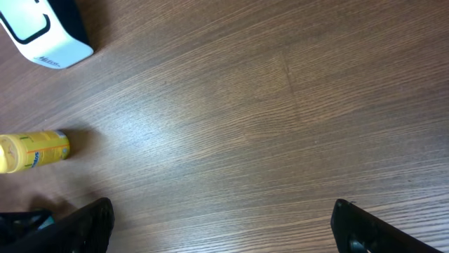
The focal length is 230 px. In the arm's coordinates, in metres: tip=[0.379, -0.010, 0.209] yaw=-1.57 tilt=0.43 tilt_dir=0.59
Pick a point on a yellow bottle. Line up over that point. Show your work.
Yellow bottle: pixel (30, 150)
Spot straight below the gripper: (263, 140)
Offset right in the picture ≈ -0.340 m
Offset up in the picture ≈ -0.020 m
Picture right, in the arm's axes = (cos(yaw), sin(yaw)) = (cos(-1.57), sin(-1.57)) = (0.001, -1.000)
Picture up, in the arm's axes = (-sin(yaw), cos(yaw)) = (1.000, 0.001)
Move = offset right * picture right + offset up * picture up = -0.340 * (0.001, -1.000) + (-0.020) * (1.000, 0.001) = (-0.020, 0.340) m
Goal = tip + move = (0.379, -0.010) + (-0.020, 0.340) = (0.359, 0.330) m
Length of the move = sqrt((-0.020)^2 + 0.340^2) = 0.341 m
Lined up to begin with (within 0.02 m)? 0.341 >= 0.02, so no
